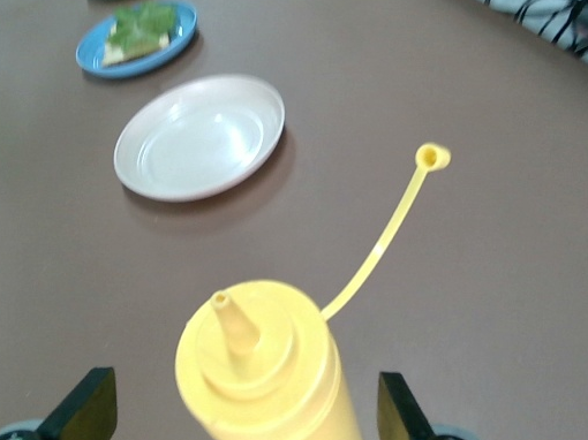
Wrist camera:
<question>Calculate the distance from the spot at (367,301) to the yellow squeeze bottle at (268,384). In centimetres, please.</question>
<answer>Approx. 21.2 cm</answer>
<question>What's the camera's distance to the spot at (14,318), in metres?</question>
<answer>Approx. 0.404 m</answer>
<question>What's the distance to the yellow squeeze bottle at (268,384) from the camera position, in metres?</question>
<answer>Approx. 0.149 m</answer>
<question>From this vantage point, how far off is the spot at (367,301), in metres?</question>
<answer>Approx. 0.351 m</answer>
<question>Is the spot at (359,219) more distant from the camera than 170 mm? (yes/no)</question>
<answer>Yes</answer>
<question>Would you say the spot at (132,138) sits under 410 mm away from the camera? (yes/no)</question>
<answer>No</answer>
